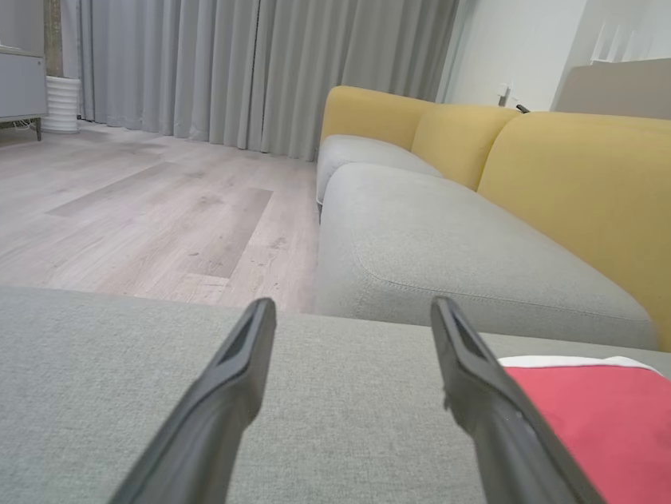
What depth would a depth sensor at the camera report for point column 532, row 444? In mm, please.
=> 63 mm.
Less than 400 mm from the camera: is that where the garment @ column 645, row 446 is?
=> Yep.
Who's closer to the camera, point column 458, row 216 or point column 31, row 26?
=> Point column 458, row 216.
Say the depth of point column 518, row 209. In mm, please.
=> 1242 mm.
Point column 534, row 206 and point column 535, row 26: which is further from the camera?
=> Point column 535, row 26.
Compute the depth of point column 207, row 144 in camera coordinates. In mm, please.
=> 3389 mm.
